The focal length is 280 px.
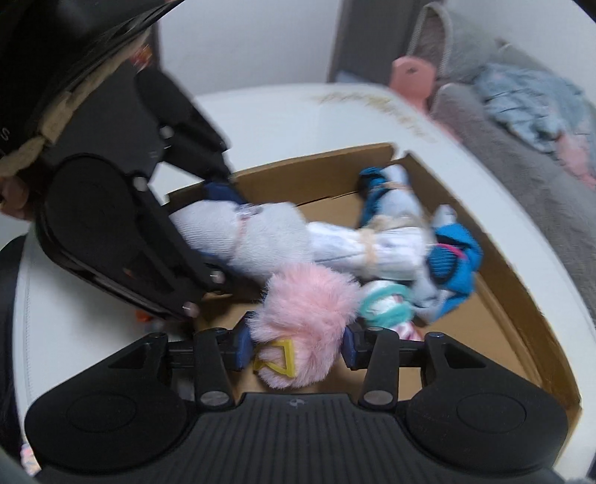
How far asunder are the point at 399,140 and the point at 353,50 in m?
2.088

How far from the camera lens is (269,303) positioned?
0.413 ft

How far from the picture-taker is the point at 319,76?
129.7 centimetres

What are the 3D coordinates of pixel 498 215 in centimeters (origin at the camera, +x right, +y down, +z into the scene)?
(27.8, -5.3, 29.8)

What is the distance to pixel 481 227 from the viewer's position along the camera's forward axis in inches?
8.26

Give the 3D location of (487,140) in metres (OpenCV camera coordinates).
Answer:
(0.749, -0.441, 0.814)

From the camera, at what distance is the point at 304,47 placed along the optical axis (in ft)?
3.648

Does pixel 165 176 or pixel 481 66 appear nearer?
pixel 165 176

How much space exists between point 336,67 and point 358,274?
155.2cm

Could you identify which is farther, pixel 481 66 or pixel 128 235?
pixel 481 66

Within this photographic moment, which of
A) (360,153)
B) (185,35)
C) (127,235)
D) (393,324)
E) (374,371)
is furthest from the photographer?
(185,35)

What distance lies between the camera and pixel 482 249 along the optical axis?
0.210 meters

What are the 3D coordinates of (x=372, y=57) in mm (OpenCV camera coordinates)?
(609, -1552, 1707)

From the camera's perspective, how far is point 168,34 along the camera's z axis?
2.550 ft

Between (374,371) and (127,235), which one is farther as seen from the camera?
(127,235)

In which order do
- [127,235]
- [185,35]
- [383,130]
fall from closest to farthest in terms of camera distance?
[127,235] → [383,130] → [185,35]

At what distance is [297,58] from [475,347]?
4.772 ft

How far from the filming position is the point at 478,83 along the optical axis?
2.894 ft

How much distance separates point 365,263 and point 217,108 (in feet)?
1.145

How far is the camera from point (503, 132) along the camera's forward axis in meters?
0.755

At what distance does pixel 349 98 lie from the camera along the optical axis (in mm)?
434

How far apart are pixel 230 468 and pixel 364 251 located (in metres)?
0.155

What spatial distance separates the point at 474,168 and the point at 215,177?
392 millimetres
